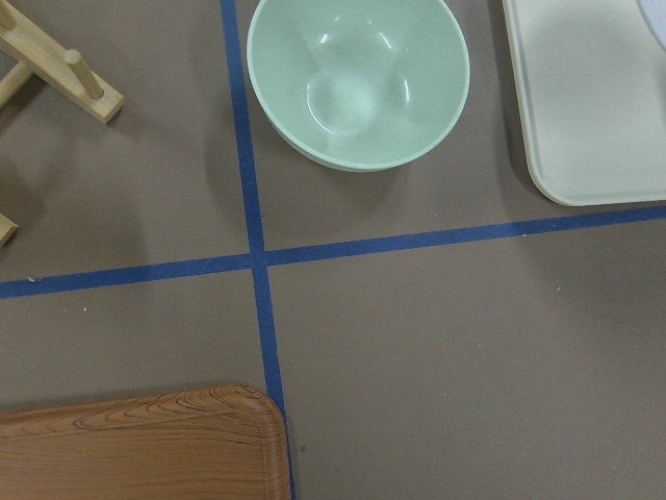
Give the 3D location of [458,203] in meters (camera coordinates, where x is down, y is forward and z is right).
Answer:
(-0.034, 0.343, 0.089)

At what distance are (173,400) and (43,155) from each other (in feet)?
0.56

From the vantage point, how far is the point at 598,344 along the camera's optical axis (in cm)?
34.7

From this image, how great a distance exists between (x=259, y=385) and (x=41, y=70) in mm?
228

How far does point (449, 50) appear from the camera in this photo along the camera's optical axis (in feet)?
0.97

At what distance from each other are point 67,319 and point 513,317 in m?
0.29

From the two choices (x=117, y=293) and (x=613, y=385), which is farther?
(x=613, y=385)

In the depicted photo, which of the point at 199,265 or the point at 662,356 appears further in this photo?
the point at 662,356

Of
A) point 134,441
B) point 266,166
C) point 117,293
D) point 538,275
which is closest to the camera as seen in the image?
point 134,441

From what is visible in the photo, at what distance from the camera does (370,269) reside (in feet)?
1.07

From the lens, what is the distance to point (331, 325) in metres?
0.32

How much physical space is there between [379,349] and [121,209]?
18.9 centimetres

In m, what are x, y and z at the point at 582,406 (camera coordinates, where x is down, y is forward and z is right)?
(0.108, 0.337, 0.174)

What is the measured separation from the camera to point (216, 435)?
28.6 centimetres

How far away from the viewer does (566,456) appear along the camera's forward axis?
33.0cm

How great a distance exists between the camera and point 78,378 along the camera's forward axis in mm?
289

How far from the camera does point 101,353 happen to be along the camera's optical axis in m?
0.29

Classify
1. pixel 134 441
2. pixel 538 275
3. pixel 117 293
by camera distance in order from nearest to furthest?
pixel 134 441 → pixel 117 293 → pixel 538 275

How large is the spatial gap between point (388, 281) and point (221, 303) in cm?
11.2

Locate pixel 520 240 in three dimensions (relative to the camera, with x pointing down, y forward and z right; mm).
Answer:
(-9, 348, 135)

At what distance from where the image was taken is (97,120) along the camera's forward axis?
0.31 meters

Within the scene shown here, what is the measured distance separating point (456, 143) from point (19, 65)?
0.936 feet
